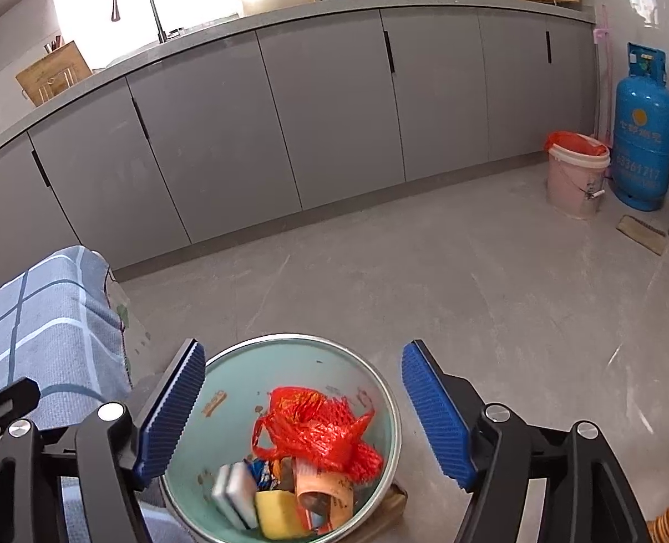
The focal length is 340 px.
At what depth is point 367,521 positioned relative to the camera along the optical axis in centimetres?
37.0

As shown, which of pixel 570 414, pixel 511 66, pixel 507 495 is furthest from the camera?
pixel 511 66

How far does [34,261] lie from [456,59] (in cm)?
181.6

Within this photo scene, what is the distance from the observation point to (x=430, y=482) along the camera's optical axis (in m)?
0.516

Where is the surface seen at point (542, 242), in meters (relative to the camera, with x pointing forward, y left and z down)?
(0.977, -0.689, -0.086)

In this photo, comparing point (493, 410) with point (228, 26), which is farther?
point (228, 26)

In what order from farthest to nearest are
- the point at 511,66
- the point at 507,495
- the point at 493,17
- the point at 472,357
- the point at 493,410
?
the point at 511,66 → the point at 493,17 → the point at 472,357 → the point at 493,410 → the point at 507,495

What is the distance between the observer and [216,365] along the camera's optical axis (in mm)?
326

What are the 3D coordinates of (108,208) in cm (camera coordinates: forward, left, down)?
(99.3, 78.4, -21.8)

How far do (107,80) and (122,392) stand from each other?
968 mm

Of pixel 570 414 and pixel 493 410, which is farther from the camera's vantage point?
pixel 570 414

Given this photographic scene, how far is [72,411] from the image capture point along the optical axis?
188mm

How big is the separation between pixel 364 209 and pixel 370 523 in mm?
1092

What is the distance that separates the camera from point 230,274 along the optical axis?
3.699ft

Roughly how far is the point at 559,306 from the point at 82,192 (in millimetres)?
1533

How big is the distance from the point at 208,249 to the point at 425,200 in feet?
2.782

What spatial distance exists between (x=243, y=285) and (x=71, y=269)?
2.292 ft

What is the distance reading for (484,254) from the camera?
991mm

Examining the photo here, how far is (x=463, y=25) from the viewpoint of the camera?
0.927 metres

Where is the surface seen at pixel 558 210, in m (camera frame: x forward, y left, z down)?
(1.087, -0.861, -0.220)

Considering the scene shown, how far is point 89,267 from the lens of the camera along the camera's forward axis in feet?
1.542

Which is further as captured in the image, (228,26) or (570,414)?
(228,26)

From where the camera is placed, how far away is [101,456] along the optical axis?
2.13 inches
